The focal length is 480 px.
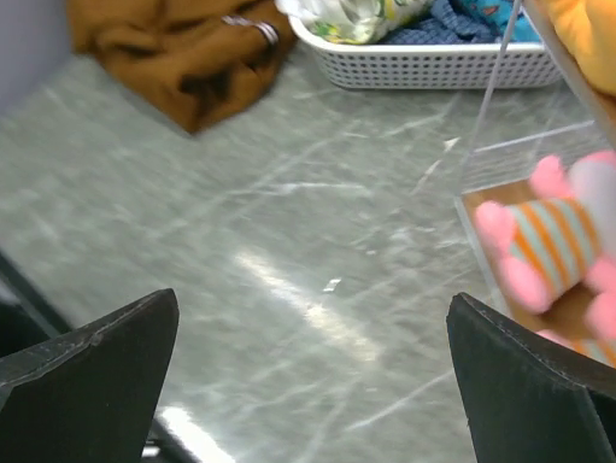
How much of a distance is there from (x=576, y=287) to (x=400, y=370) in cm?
17.9

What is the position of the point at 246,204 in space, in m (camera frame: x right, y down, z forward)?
(-0.068, -0.030, 0.535)

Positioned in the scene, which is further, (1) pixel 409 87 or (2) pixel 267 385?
(1) pixel 409 87

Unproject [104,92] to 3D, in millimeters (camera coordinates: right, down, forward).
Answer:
(-272, -185, 645)

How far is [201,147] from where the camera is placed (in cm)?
57.9

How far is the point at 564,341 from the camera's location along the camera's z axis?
40.3 cm

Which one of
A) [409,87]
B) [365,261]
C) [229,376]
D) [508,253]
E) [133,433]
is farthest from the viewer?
[409,87]

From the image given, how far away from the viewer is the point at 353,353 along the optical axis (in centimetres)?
44.3

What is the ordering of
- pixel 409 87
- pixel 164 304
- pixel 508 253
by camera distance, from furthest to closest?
pixel 409 87 > pixel 508 253 > pixel 164 304

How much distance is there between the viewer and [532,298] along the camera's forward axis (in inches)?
14.73

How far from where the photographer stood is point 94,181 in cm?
58.0

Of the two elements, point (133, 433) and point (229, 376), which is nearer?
point (133, 433)

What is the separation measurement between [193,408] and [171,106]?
0.334 meters

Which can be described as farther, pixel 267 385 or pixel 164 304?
pixel 267 385

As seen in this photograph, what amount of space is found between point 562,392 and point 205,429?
0.412 m

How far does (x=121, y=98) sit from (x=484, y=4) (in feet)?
1.497

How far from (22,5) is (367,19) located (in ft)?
1.485

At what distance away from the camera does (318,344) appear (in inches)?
17.80

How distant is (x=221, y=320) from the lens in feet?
1.567

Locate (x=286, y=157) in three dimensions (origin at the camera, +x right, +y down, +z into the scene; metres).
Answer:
(-0.025, -0.086, 0.556)

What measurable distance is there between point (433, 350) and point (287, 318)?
143 mm

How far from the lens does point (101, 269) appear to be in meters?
0.524

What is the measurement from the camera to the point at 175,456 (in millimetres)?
425
